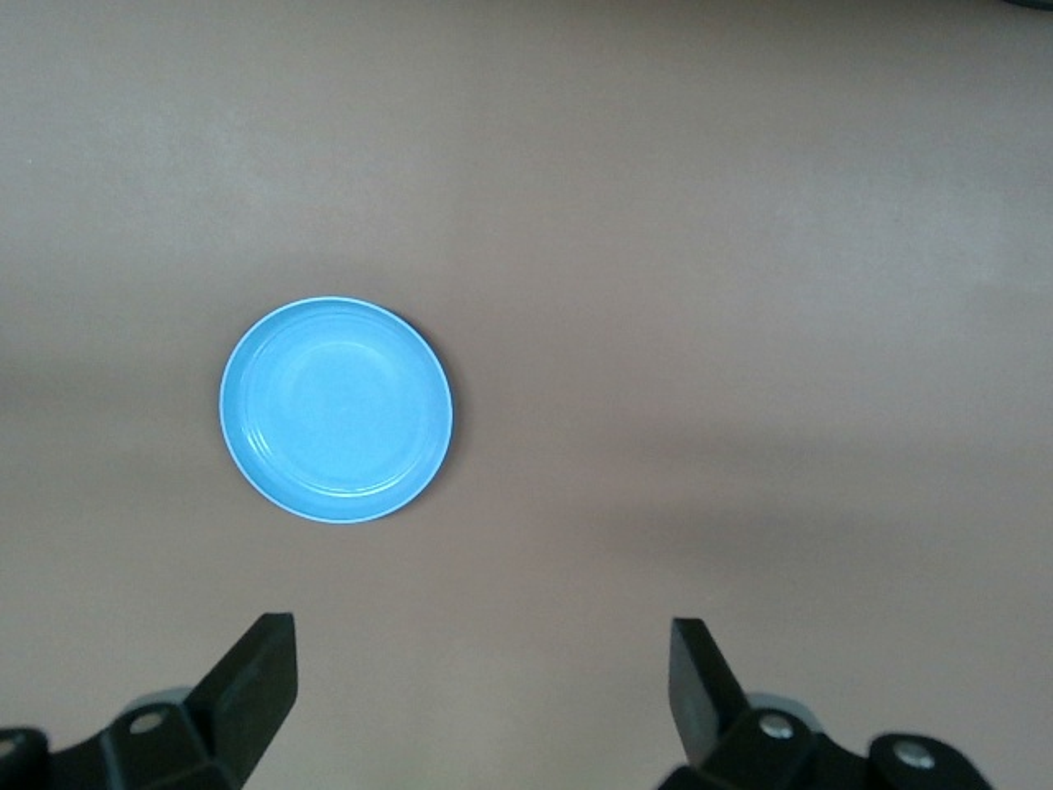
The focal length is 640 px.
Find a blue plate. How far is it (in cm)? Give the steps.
Location: (334, 394)
Edge pixels: (221, 409), (451, 409)
Size in the image = 451 - 221 = 230 px
True size ≈ 19.9 cm
Depth = focal length × true size / size in the image = 640 × 19.9 / 230 = 55.4 cm
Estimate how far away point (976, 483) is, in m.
0.603
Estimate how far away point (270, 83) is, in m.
0.523
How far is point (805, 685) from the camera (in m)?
0.629
